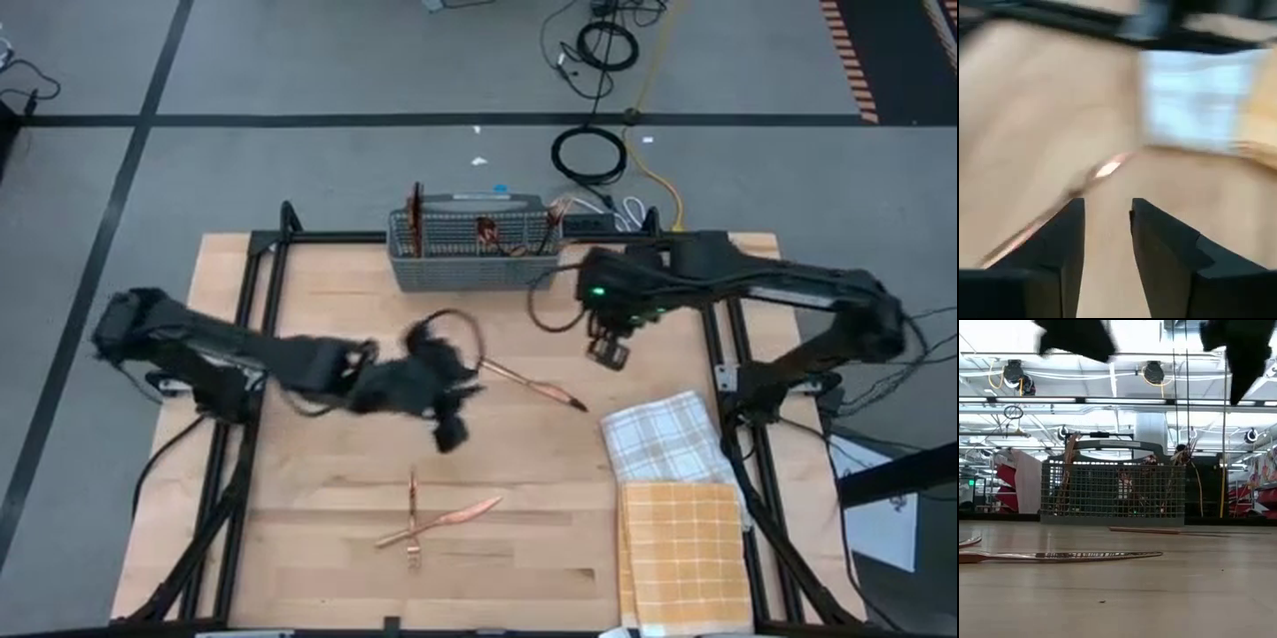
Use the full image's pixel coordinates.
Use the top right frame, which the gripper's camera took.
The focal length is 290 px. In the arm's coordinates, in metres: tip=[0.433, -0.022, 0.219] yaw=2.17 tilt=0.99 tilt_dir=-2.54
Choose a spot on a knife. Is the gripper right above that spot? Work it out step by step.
Knife: at (1080, 189)
Going straight down, the gripper lands at: (1095, 311)
Offset right in the image: about -0.017 m
Offset up in the image: about 0.139 m
Image right, in the arm's axes = (cos(yaw), sin(yaw)) = (cos(2.17), sin(2.17)) = (-0.564, 0.826)
Image up, in the arm's axes = (-sin(yaw), cos(yaw)) = (-0.826, -0.564)
Move = offset right * image right + offset up * image up = -0.017 * (-0.564, 0.826) + 0.139 * (-0.826, -0.564) = (-0.105, -0.092) m
Target = tip + move = (0.433, -0.022) + (-0.105, -0.092) = (0.328, -0.114) m
Length of the move = sqrt((-0.105)^2 + (-0.092)^2) = 0.140 m
Lined up (within 0.02 m)? 0.140 >= 0.02, so no
